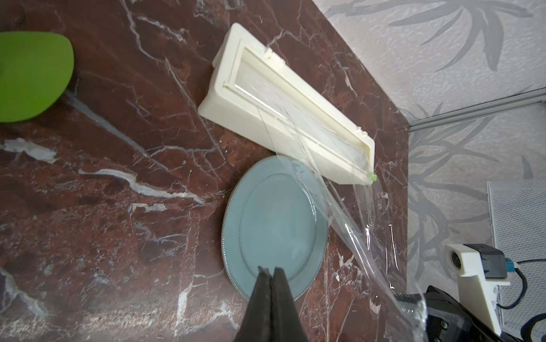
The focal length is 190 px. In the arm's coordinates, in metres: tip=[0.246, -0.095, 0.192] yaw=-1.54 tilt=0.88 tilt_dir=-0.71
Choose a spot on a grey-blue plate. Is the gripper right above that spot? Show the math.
Grey-blue plate: pixel (275, 222)
Going straight down, the gripper lands at: (178, 231)
Gap right in the image ≈ 0.145 m
Gap up in the image ≈ 0.001 m
Image right, in the arm's axes = (cos(yaw), sin(yaw)) = (cos(-1.54), sin(-1.54)) = (0.031, -1.000)
Image up, in the arm's axes = (-sin(yaw), cos(yaw)) = (1.000, 0.031)
Move = gap right * image right + gap up * image up = 0.145 * (0.031, -1.000) + 0.001 * (1.000, 0.031) = (0.005, -0.145) m
New position = tip + move = (0.246, -0.095) + (0.005, -0.145) = (0.251, -0.240) m
Length of the move = sqrt(0.005^2 + (-0.145)^2) = 0.145 m
Lined up (within 0.02 m)? 0.145 >= 0.02, so no
